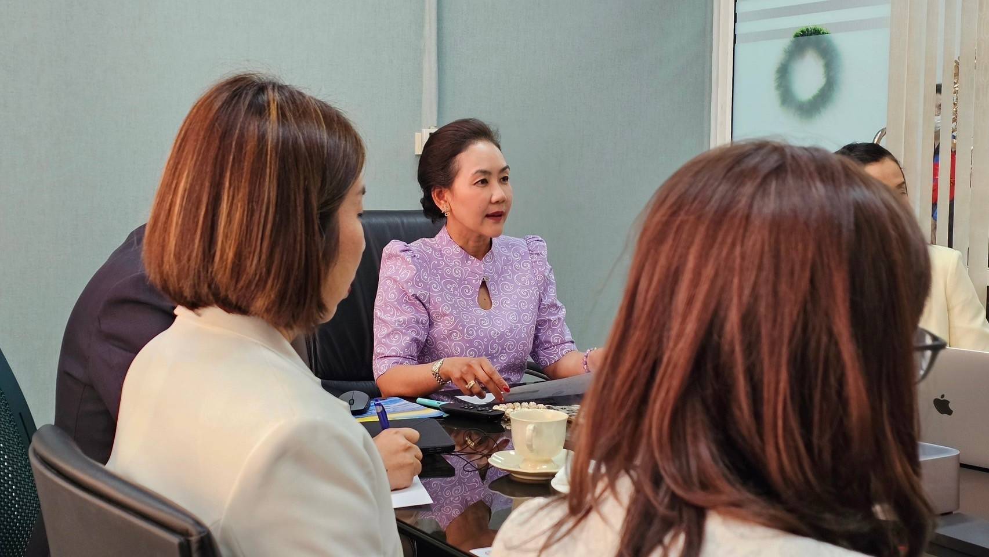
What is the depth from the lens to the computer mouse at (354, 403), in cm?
172.2
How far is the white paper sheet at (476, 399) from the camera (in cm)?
185.5
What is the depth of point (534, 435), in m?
1.35
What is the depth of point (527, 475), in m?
1.34
